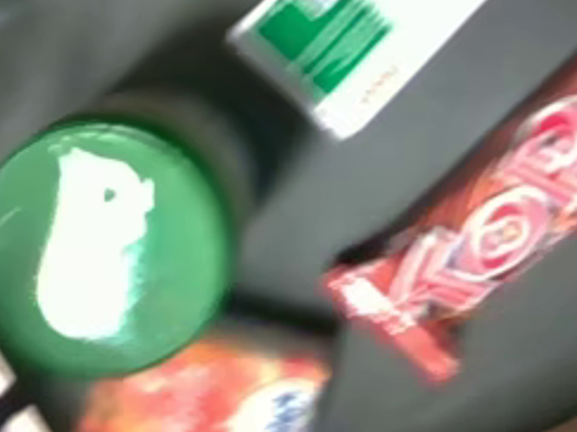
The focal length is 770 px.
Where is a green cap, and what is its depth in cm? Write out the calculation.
Position in the image: (98, 248)
Edges: (24, 146), (172, 352)
Apparent span = sqrt((172 - 24)^2 + (352 - 146)^2) = 254 px
Real span ≈ 6.1 cm
Depth = focal length * real span / apparent span = 770 * 6.1 / 254 = 18.5 cm
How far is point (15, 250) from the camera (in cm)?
18.7
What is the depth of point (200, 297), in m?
0.184
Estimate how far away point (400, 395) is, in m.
0.277
